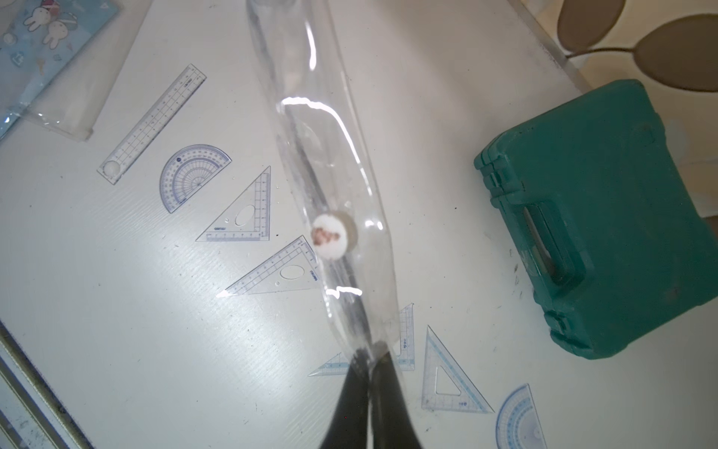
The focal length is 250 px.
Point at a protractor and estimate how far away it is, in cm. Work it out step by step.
Pixel: (195, 177)
Opposite edges: (160, 195), (215, 147)
Apparent span = √((215 − 160)² + (195 − 147)²) = 73 px
Physical span ≈ 8.3 cm
Distance = focal length × physical span / apparent span = 250 × 8.3 / 73 = 28.4 cm
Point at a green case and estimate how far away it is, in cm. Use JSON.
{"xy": [606, 210], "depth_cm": 26.4}
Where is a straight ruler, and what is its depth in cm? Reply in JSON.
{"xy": [151, 122], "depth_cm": 30.4}
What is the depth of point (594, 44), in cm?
32.2
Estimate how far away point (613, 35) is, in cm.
30.3
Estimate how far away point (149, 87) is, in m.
0.31
